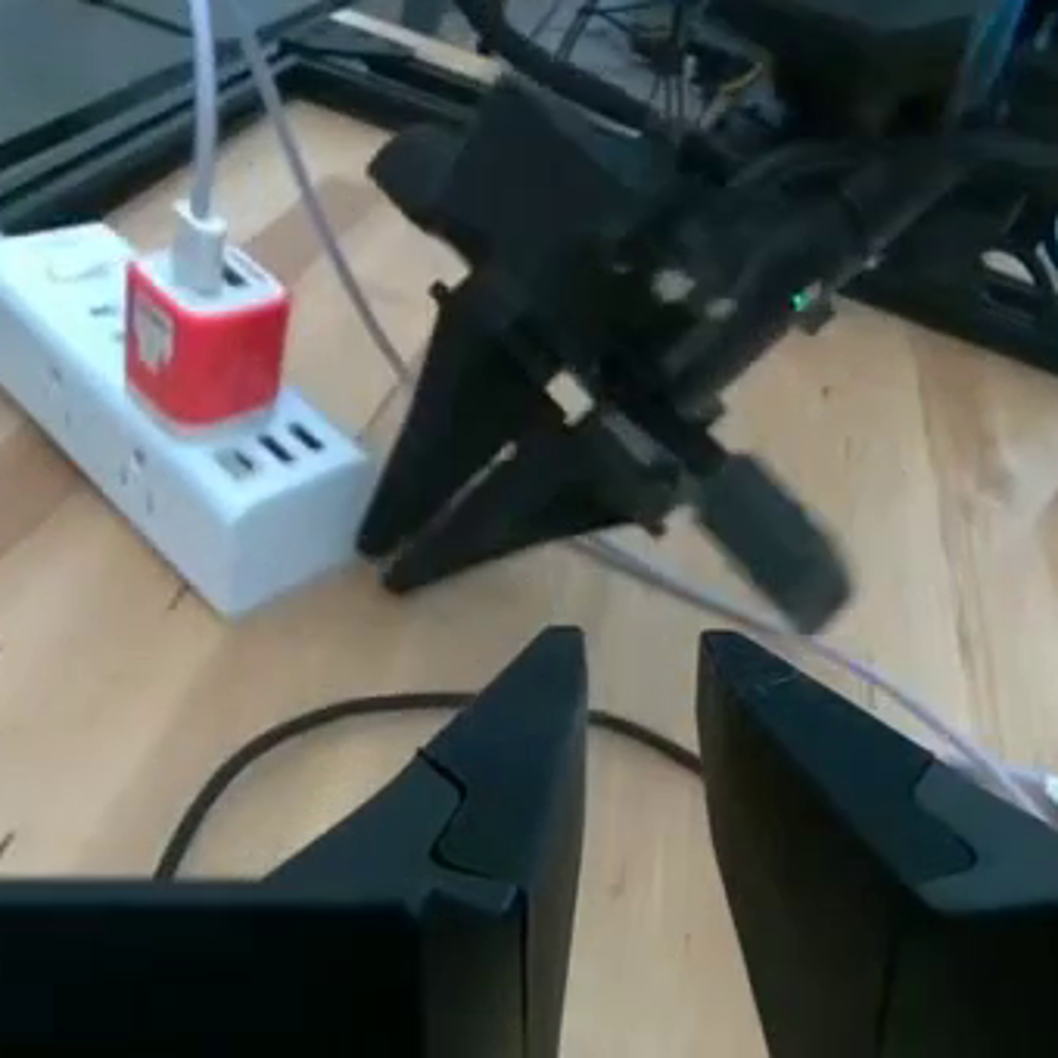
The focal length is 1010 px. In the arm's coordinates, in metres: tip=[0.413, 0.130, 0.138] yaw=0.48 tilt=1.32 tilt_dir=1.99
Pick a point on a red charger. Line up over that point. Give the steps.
Red charger: at (203, 350)
Going straight down, the gripper lands: below the image
Error right in the image: about -0.086 m
Error up in the image: about 0.141 m
Image right, in the arm's axes = (cos(yaw), sin(yaw)) = (cos(0.48), sin(0.48)) = (0.887, 0.462)
Image up, in the arm's axes = (-sin(yaw), cos(yaw)) = (-0.462, 0.887)
Move = error right * image right + error up * image up = -0.086 * (0.887, 0.462) + 0.141 * (-0.462, 0.887) = (-0.141, 0.085) m
Target = tip + move = (0.413, 0.130) + (-0.141, 0.085) = (0.272, 0.215) m
Distance to move = sqrt((-0.141)^2 + 0.085^2) = 0.165 m
Lined up before the move (within 0.02 m)? 0.165 >= 0.02, so no
